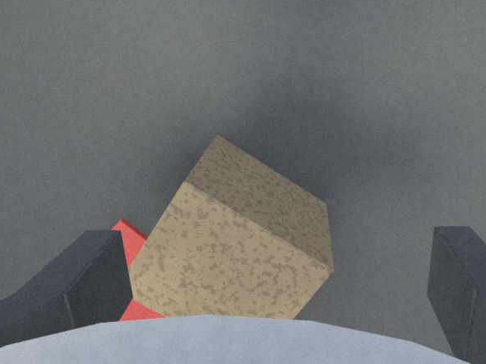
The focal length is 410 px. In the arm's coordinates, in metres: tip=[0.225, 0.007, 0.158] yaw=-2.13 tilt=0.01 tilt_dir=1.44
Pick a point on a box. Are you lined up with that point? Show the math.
Box: pixel (234, 242)
Where the gripper would land: (289, 154)
Gap right in the picture ≈ -0.017 m
Gap up in the picture ≈ -0.013 m
Picture right, in the arm's axes = (cos(yaw), sin(yaw)) = (cos(-2.13), sin(-2.13)) = (-0.531, -0.848)
Picture up, in the arm's axes = (-sin(yaw), cos(yaw)) = (0.848, -0.531)
Move = gap right × picture right + gap up × picture up = -0.017 × (-0.531, -0.848) + (-0.013) × (0.848, -0.531) = (-0.002, 0.021) m
New position = tip + move = (0.225, 0.007) + (-0.002, 0.021) = (0.223, 0.028) m
Length of the move = √((-0.002)² + 0.021²) = 0.021 m
Lined up (within 0.02 m)? 0.021 ≥ 0.02, so no
